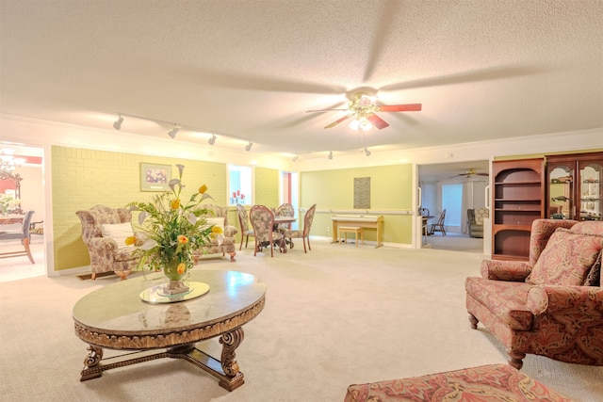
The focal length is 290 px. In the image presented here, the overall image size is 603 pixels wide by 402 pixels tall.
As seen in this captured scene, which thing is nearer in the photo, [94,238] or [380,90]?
[380,90]

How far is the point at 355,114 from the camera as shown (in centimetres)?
357

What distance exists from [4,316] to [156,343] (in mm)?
2687

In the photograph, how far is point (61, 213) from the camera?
4547mm

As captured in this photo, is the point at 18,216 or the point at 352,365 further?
the point at 18,216

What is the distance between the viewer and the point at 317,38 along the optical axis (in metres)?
2.18

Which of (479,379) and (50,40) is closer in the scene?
(479,379)

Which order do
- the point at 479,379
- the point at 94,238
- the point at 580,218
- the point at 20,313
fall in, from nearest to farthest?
the point at 479,379 → the point at 20,313 → the point at 94,238 → the point at 580,218

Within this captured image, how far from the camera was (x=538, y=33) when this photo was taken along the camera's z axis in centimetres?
213

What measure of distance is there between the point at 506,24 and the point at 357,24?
3.49ft

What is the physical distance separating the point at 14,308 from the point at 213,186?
4.00m

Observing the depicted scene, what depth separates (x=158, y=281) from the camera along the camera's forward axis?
7.68 feet

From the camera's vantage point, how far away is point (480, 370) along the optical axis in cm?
117

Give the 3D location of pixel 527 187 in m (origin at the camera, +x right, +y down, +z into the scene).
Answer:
(4.42, -0.26, 5.61)

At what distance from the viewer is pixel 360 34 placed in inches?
83.4

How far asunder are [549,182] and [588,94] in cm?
244

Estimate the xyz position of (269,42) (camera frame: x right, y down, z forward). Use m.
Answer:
(-0.25, -1.24, 2.25)

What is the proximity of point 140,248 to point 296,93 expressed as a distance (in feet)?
7.76

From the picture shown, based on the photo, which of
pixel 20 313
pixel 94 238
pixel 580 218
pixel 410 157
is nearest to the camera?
pixel 20 313

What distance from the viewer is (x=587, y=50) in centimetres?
237

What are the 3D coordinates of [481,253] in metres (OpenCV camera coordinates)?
(3.90, 1.14, 6.19)

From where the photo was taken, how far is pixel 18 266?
5109 mm

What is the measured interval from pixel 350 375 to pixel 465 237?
8.98m
